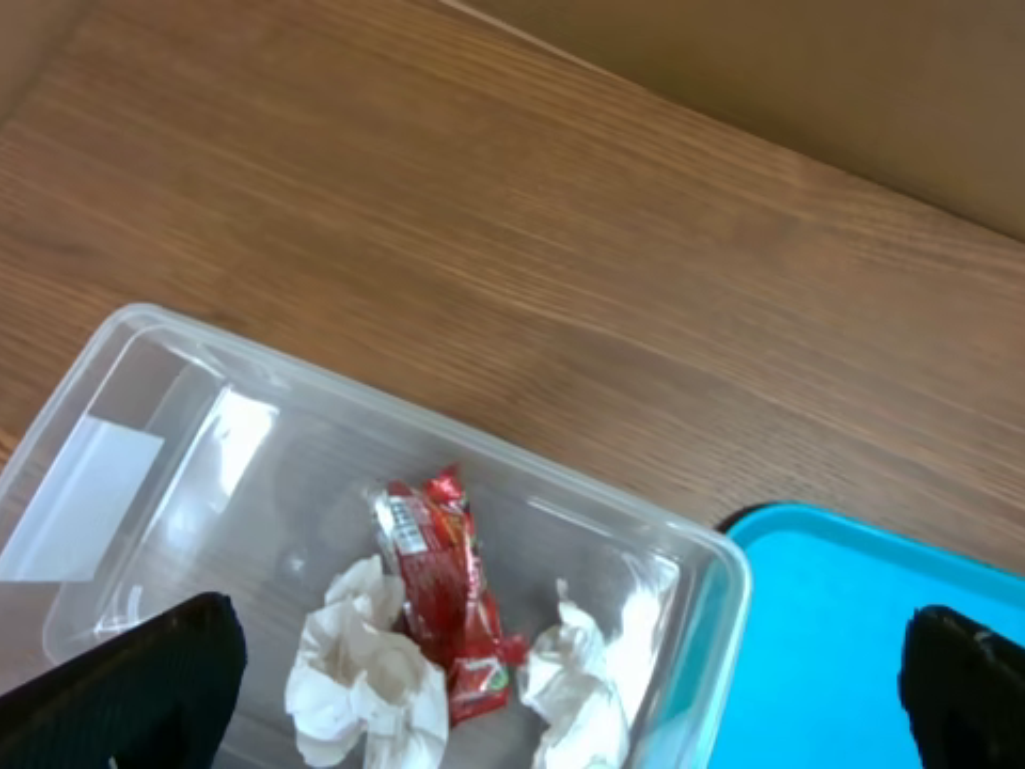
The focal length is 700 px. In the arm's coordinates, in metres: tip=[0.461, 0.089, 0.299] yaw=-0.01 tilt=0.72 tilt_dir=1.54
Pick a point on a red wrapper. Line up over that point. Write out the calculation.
Red wrapper: pixel (440, 599)
Going straight down, the gripper lands at: (558, 587)
Offset right in the picture ~ -0.061 m
Offset up in the picture ~ -0.006 m
Picture right, in the arm's axes = (cos(yaw), sin(yaw)) = (cos(-0.01), sin(-0.01)) = (1.000, -0.010)
Picture up, in the arm's axes = (-sin(yaw), cos(yaw)) = (0.010, 1.000)
Move = offset right * picture right + offset up * picture up = -0.061 * (1.000, -0.010) + (-0.006) * (0.010, 1.000) = (-0.061, -0.005) m
New position = tip + move = (0.461, 0.089) + (-0.061, -0.005) = (0.400, 0.084) m
Distance to move = sqrt((-0.061)**2 + (-0.005)**2) = 0.061 m
Lined up before moving (within 0.02 m)? 0.061 >= 0.02, so no
